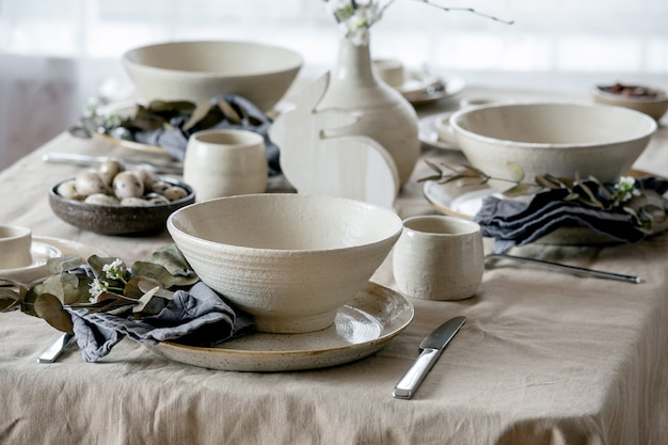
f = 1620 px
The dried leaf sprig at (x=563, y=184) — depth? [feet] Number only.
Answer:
6.4
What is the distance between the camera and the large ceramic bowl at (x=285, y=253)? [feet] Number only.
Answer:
5.0
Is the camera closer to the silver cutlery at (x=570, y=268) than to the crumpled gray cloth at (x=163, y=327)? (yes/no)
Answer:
No.
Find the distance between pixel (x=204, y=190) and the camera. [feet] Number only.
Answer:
6.8
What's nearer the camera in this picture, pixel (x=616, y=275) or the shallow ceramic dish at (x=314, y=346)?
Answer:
shallow ceramic dish at (x=314, y=346)
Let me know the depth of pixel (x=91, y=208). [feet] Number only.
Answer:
6.3
